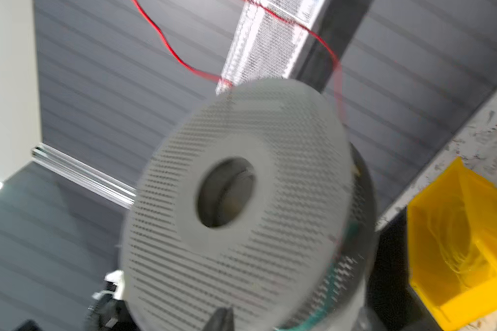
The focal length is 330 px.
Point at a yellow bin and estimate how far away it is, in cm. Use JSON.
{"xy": [489, 281], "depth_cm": 37.3}
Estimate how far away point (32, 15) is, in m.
0.763
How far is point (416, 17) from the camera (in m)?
0.597
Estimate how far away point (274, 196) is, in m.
0.218
